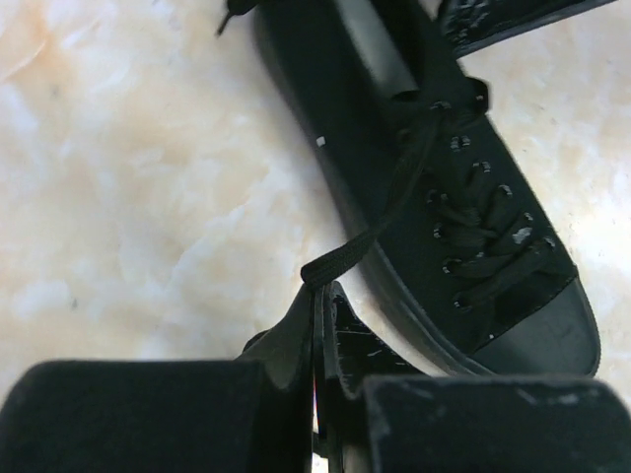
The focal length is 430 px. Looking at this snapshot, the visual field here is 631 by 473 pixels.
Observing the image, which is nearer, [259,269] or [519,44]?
[259,269]

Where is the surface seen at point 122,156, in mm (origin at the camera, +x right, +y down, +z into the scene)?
(-93, -39, 207)

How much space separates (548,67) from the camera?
0.247 metres

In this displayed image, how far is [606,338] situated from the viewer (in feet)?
0.811

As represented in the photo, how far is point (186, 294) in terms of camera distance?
20.9 centimetres

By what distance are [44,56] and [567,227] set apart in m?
0.291

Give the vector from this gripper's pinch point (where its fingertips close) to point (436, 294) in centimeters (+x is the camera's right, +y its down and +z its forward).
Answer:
(5.1, 0.6, 4.0)

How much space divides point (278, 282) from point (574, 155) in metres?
0.189

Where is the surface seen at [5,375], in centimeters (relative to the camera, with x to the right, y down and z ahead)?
(-14.2, 6.4, 19.5)

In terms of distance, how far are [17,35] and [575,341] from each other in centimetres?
29.8

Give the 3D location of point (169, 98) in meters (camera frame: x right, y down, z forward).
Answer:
(-0.073, -0.069, 0.211)

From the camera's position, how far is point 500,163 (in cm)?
19.0

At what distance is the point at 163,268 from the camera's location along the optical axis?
0.208 meters

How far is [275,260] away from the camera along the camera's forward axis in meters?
0.217

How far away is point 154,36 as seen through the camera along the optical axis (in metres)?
0.211

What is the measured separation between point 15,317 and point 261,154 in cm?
13.8

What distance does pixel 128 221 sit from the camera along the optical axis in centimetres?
20.6

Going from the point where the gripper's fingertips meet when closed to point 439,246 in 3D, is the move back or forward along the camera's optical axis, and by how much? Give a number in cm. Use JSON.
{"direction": "forward", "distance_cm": 4.1}

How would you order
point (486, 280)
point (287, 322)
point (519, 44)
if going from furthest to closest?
point (519, 44)
point (486, 280)
point (287, 322)

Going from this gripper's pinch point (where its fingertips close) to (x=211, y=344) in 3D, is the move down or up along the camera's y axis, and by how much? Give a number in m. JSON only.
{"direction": "down", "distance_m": 0.034}

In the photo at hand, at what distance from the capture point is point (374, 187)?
19.5cm

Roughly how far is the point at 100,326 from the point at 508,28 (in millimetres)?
225

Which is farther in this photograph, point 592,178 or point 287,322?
point 592,178

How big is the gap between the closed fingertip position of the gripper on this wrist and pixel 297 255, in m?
0.071

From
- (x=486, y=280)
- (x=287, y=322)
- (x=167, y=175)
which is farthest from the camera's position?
(x=167, y=175)

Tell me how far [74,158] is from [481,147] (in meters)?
0.189

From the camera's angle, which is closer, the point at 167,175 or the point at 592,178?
the point at 167,175
